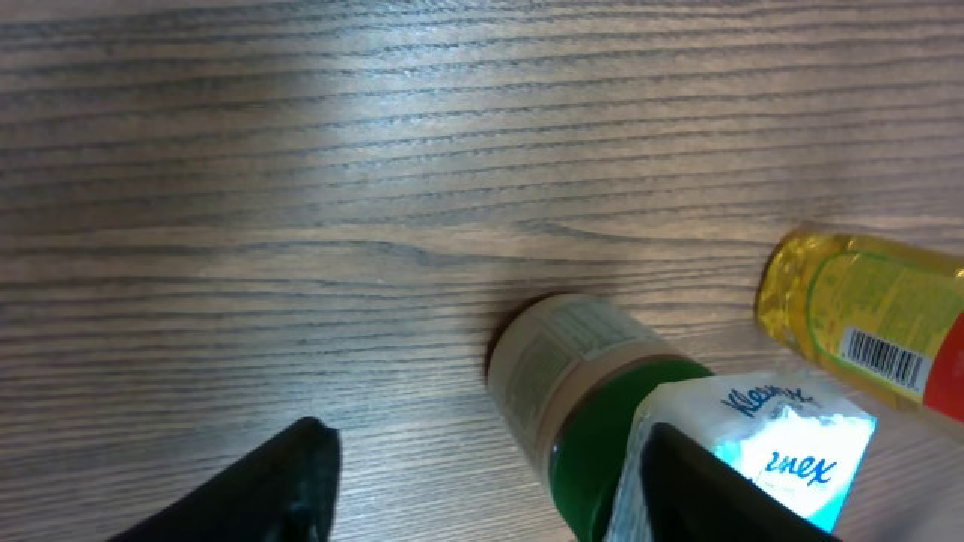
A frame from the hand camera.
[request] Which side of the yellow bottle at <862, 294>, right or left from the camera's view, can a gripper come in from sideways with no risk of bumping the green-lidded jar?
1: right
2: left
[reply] 1
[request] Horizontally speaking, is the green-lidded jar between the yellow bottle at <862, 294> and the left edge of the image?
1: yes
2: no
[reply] 1
